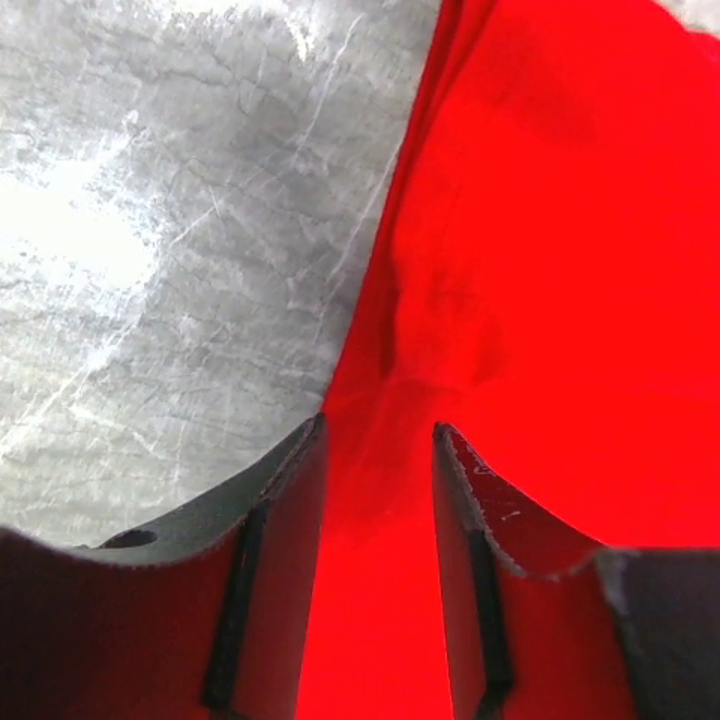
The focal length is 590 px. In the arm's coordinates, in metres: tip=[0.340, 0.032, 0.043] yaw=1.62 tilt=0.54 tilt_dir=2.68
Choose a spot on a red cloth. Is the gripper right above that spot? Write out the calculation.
Red cloth: at (626, 278)
Going straight down, the gripper lands at: (353, 379)
Gap right in the picture ≈ 0.086 m
Gap up in the picture ≈ 0.028 m
Picture right, in the arm's axes = (cos(yaw), sin(yaw)) = (cos(1.62), sin(1.62)) = (-0.049, 0.999)
Picture up, in the arm's axes = (-sin(yaw), cos(yaw)) = (-0.999, -0.049)
Move = gap right × picture right + gap up × picture up = 0.086 × (-0.049, 0.999) + 0.028 × (-0.999, -0.049) = (-0.032, 0.085) m
Goal = tip + move = (0.340, 0.032) + (-0.032, 0.085) = (0.308, 0.117) m
Length of the move = √((-0.032)² + 0.085²) = 0.091 m
Lined up (within 0.02 m)? 0.091 ≥ 0.02, so no
